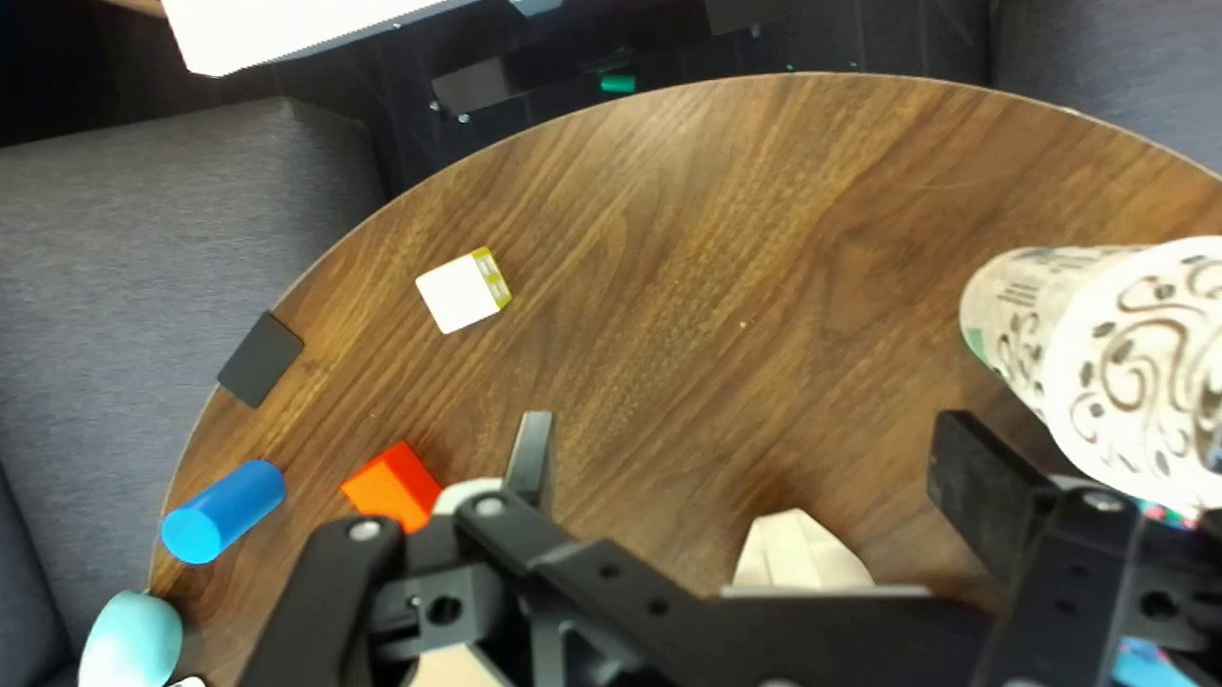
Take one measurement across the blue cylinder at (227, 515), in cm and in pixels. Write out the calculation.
Physical size ~ 2.9 cm
Edges: (208, 487), (240, 535)
Size in the image = sqrt((240 - 208)**2 + (535 - 487)**2) = 58 px
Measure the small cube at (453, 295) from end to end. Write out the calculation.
Physical size ~ 3.9 cm
Edges: (428, 307), (501, 274)
Size in the image = sqrt((501 - 428)**2 + (307 - 274)**2) = 80 px
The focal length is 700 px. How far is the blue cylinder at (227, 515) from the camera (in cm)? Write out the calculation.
Distance = focal length * physical size / size in the image = 700 * 2.9 / 58 = 35.0 cm
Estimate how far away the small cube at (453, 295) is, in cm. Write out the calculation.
Distance = focal length * physical size / size in the image = 700 * 3.9 / 80 = 34.1 cm
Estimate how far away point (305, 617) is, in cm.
8.9
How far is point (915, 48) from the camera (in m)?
1.27
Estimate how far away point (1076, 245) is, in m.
0.33
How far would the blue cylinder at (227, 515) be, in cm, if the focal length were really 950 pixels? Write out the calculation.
Distance = focal length * physical size / size in the image = 950 * 2.9 / 58 = 47.5 cm
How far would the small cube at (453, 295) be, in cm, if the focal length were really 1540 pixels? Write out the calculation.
Distance = focal length * physical size / size in the image = 1540 * 3.9 / 80 = 75.1 cm
